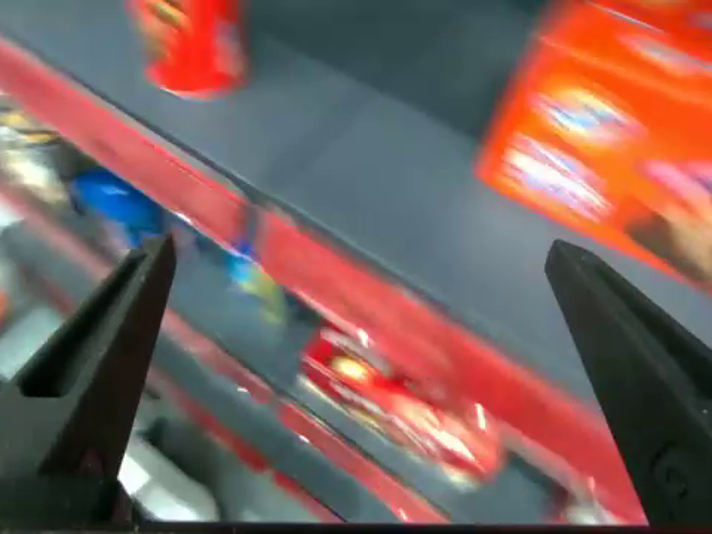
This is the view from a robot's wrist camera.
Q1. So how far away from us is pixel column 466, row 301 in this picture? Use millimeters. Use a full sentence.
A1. Measured from the camera, pixel column 466, row 301 is 274 millimeters away.

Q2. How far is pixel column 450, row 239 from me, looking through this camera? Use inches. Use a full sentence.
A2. The estimated depth of pixel column 450, row 239 from the camera is 11.6 inches.

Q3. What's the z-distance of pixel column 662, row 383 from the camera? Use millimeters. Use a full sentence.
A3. Pixel column 662, row 383 appears at a camera distance of 83 millimeters.

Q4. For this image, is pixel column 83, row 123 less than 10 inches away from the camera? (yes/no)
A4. no

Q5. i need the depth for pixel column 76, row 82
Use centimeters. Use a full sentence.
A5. The range from the camera to pixel column 76, row 82 is 32.9 centimeters.

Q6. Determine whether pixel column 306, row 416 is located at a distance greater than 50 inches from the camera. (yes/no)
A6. no

